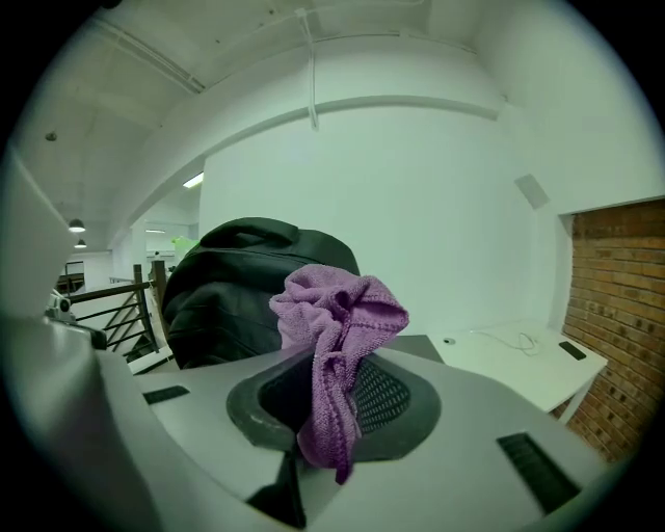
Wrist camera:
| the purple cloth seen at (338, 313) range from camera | 9.9 centimeters |
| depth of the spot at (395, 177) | 72.7 centimeters |
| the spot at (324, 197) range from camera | 80.7 centimeters |
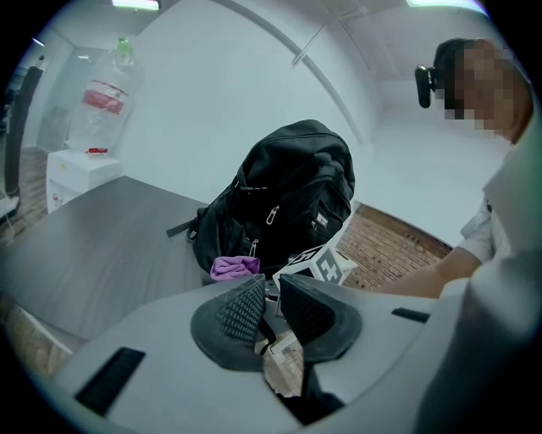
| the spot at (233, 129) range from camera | 70.1 centimeters |
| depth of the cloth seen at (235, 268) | 24.7 centimeters |
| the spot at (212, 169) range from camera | 75.0 centimeters |
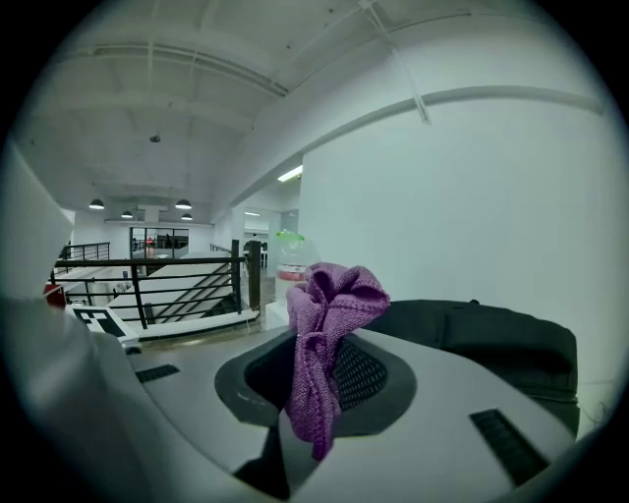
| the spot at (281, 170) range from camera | 156.9 centimeters |
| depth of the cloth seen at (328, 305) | 10.0 centimeters |
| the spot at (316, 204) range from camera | 109.7 centimeters |
